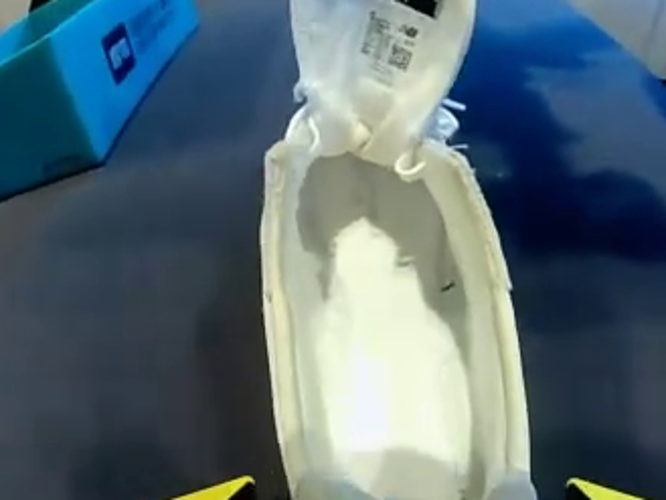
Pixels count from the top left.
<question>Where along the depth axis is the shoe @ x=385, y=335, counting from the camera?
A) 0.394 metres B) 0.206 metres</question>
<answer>B) 0.206 metres</answer>
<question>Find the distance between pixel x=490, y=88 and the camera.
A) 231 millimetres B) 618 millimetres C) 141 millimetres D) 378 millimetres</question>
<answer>D) 378 millimetres</answer>
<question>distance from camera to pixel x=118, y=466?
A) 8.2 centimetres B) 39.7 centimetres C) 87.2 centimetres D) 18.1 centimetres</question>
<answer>D) 18.1 centimetres</answer>
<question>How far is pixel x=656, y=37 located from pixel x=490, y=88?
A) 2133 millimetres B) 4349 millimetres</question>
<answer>A) 2133 millimetres</answer>
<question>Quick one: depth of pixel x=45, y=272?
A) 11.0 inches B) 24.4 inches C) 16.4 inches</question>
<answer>A) 11.0 inches</answer>
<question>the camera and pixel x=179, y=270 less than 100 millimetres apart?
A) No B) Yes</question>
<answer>A) No</answer>
